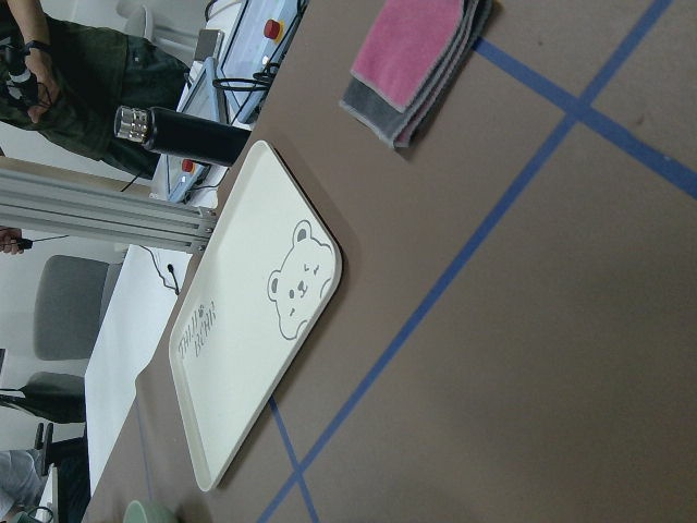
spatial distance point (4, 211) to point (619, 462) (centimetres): 64.2
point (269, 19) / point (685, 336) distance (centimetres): 81.2
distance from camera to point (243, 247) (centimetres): 63.2
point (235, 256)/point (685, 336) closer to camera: point (685, 336)
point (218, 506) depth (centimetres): 59.7
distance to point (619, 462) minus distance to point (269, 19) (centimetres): -59.5
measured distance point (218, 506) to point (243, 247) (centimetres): 31.1
